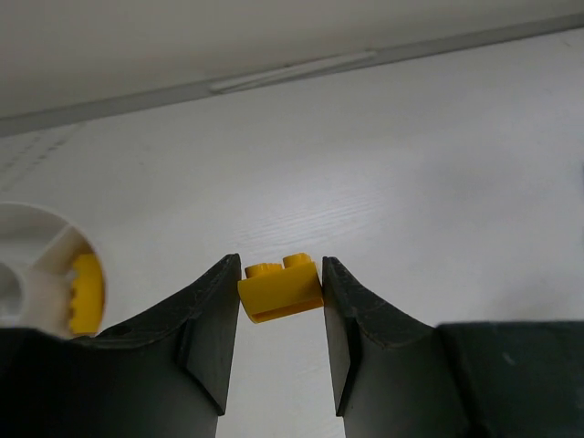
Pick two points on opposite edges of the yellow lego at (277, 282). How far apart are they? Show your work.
True span ≈ 2.1 cm
Endpoints: (272, 263), (286, 315)
Span in the image = √((286 − 272)² + (315 − 263)²) = 54 px
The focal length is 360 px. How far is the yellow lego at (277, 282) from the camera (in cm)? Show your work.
Distance = focal length × true span ÷ span in the image = 360 × 2.1 ÷ 54 = 14.0 cm
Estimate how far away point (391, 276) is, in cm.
41.6
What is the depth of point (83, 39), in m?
0.336
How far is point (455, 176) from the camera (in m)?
0.471
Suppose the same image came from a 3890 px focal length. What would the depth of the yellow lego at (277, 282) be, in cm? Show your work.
Distance = focal length × true span ÷ span in the image = 3890 × 2.1 ÷ 54 = 151.3 cm
